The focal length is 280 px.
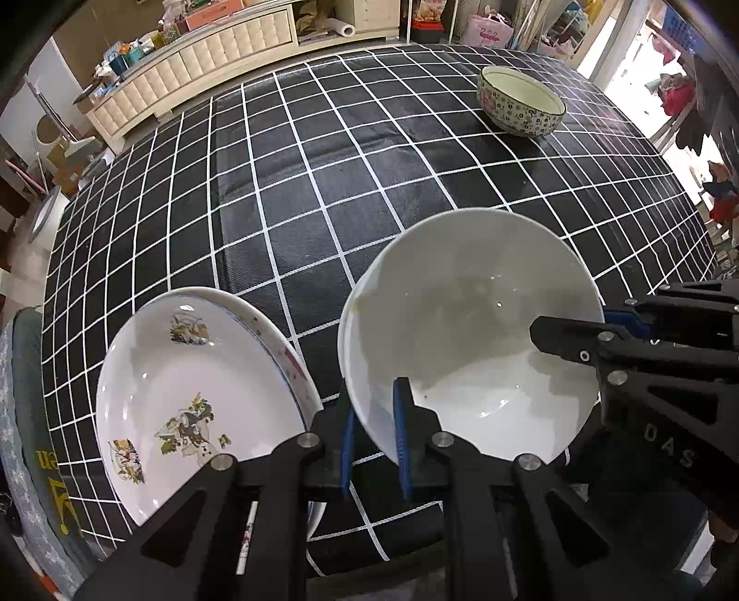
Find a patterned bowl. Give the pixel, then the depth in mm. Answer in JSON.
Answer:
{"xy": [522, 104], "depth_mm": 192}

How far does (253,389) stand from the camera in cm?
15.3

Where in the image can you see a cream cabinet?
(208, 59)

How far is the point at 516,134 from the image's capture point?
0.794ft

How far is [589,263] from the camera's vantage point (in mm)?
205

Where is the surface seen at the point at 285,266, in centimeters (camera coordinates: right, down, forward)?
(-6.6, -3.3, 20.3)

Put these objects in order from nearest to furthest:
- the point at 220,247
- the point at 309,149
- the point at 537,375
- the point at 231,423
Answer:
the point at 537,375 → the point at 231,423 → the point at 220,247 → the point at 309,149

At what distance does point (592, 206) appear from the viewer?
22.5 cm

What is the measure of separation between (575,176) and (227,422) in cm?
40.2

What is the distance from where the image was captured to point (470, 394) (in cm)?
13.7

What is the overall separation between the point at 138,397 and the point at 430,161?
1.037 ft

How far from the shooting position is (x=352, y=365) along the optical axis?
95mm

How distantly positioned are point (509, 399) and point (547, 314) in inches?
1.87

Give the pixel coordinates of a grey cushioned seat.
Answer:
(27, 416)

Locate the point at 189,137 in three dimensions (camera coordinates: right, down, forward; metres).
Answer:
(-0.238, -0.223, 0.257)

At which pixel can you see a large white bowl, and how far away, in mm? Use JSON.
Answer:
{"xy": [462, 324], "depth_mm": 143}

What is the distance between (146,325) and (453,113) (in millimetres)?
357

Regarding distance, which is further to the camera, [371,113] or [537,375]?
[371,113]

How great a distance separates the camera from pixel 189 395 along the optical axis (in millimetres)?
153

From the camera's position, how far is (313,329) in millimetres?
190

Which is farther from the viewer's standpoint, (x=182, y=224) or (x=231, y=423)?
(x=182, y=224)

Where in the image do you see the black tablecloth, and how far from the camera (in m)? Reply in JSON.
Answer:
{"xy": [300, 185], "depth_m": 0.224}
